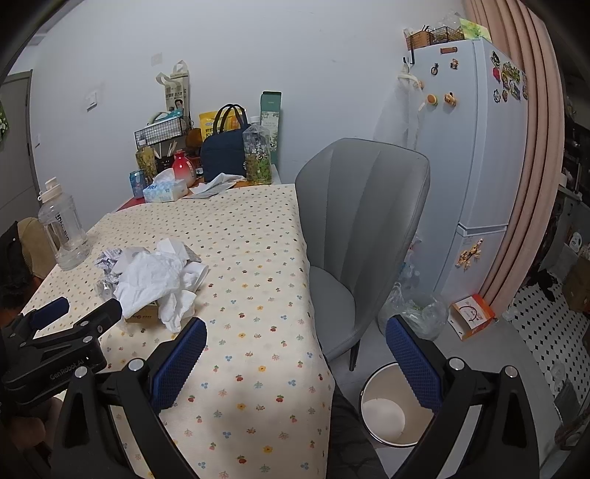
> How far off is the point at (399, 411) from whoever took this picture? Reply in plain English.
55.2 centimeters.
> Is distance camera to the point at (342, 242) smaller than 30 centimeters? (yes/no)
no
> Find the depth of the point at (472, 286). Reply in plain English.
Roughly 99.9 centimeters.
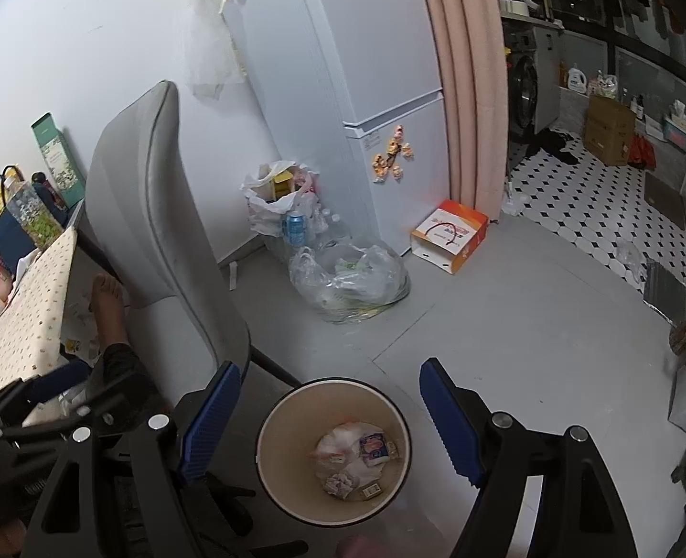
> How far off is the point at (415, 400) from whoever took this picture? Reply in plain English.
78.2 centimeters.
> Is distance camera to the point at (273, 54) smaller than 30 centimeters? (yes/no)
no
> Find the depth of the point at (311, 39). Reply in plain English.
Roughly 55.7 centimeters.
